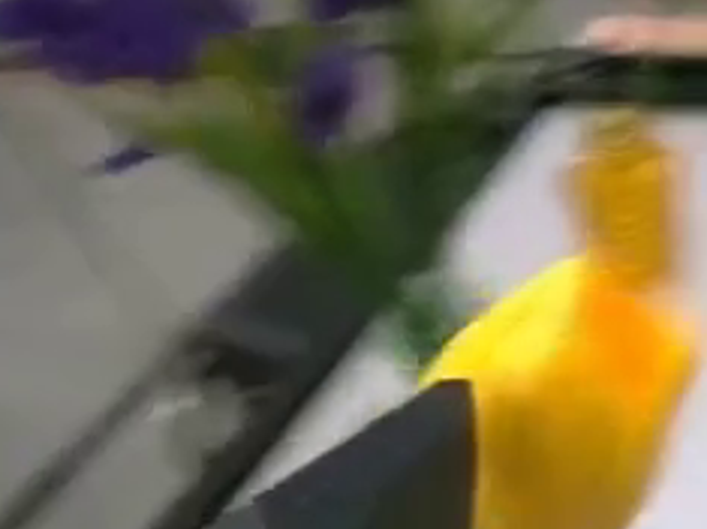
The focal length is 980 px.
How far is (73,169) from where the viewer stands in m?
3.224

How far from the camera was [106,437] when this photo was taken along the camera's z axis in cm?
211.1

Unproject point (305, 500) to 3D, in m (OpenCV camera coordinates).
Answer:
(-0.003, 0.018, 0.079)

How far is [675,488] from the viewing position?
1.554ft

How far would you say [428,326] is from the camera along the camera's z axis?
1.293ft

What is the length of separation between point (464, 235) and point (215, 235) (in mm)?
1997

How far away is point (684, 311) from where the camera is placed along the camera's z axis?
0.583 m

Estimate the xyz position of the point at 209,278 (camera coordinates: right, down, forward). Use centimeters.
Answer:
(-32.8, 3.3, 249.4)

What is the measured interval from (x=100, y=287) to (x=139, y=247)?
0.527ft

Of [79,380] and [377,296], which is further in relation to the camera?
[79,380]

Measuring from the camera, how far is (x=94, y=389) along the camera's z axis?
7.387ft

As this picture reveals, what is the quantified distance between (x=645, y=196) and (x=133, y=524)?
1.511m

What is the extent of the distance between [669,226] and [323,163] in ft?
1.032

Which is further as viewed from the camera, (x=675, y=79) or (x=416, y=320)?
(x=675, y=79)

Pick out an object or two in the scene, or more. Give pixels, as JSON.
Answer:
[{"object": "short yellow tulip bud", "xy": [564, 407]}]

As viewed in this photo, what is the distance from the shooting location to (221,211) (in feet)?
9.019

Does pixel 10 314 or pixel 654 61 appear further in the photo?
pixel 10 314

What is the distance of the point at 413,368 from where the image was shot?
1.353 ft
